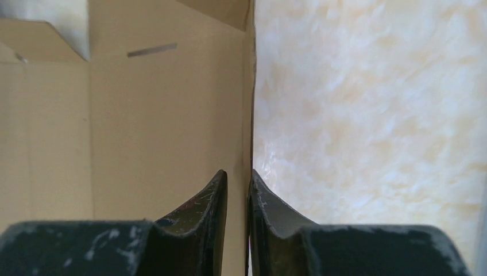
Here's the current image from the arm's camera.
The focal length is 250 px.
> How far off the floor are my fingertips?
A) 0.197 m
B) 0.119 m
B
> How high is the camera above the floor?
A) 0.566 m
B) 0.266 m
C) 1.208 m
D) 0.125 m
B
